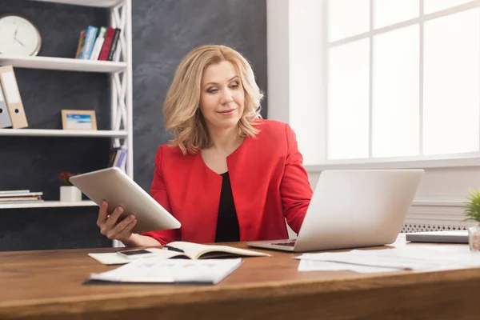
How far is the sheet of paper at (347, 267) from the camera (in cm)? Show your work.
Opposite edges: (297, 267), (402, 270)
Real size ≈ 18.7 cm
Size in pixels = √((402 − 297)² + (270 − 267)²) = 105 px
Focal length ≈ 620 px
Distance = focal length × real size / size in pixels = 620 × 18.7 / 105 = 110.4 cm
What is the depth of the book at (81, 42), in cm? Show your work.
Opposite edges: (84, 29), (77, 58)
Real size ≈ 17.0 cm
Size in pixels = √((84 − 77)² + (58 − 29)²) = 30 px
Distance = focal length × real size / size in pixels = 620 × 17.0 / 30 = 351.3 cm
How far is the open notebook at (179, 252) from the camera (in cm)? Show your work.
Opposite edges: (92, 258), (250, 250)
Real size ≈ 34.5 cm
Size in pixels = √((250 − 92)² + (258 − 250)²) = 158 px
Distance = focal length × real size / size in pixels = 620 × 34.5 / 158 = 135.4 cm
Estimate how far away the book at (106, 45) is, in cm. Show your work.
Opposite edges: (112, 27), (102, 60)
Real size ≈ 19.6 cm
Size in pixels = √((112 − 102)² + (60 − 27)²) = 34 px
Distance = focal length × real size / size in pixels = 620 × 19.6 / 34 = 357.4 cm
